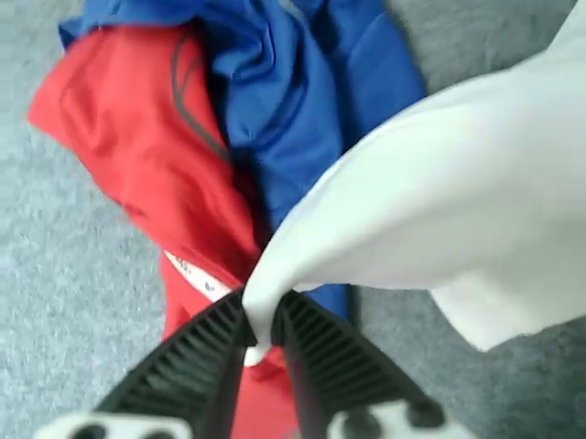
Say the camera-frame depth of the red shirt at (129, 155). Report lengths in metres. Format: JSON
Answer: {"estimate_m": 0.197}
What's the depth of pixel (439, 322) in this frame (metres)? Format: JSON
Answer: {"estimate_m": 0.217}
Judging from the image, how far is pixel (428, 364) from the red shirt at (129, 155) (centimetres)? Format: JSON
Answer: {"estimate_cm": 18.4}
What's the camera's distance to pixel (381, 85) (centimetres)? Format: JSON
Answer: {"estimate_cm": 21.4}
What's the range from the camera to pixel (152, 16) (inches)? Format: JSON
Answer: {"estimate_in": 7.8}
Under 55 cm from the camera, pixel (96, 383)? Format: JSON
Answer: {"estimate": true}
